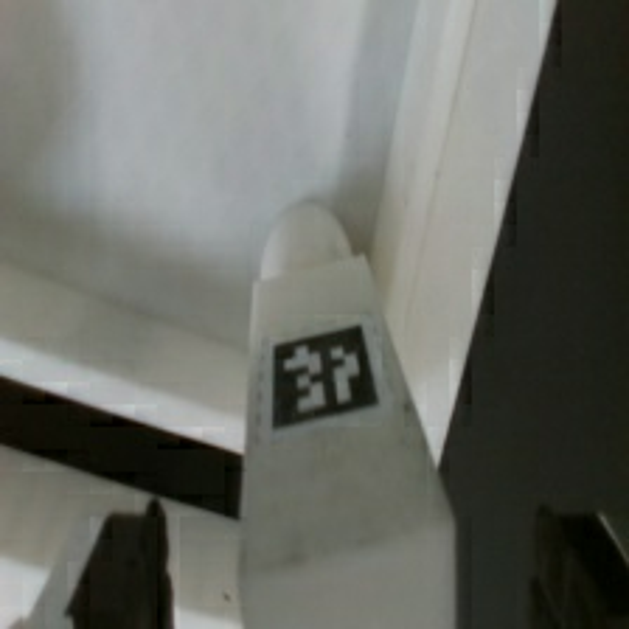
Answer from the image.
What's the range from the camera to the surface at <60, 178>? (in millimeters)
141mm

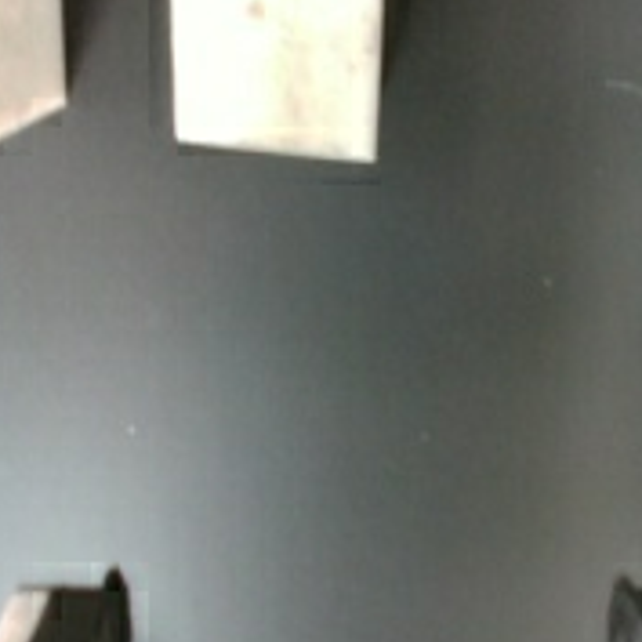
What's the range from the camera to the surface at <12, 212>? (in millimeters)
125mm

